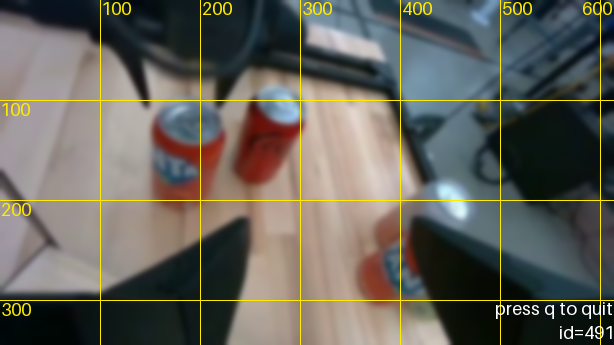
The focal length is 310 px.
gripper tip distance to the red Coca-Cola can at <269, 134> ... 23.2 cm.
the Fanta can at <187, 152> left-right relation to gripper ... Left.
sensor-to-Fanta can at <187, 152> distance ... 27.6 cm.
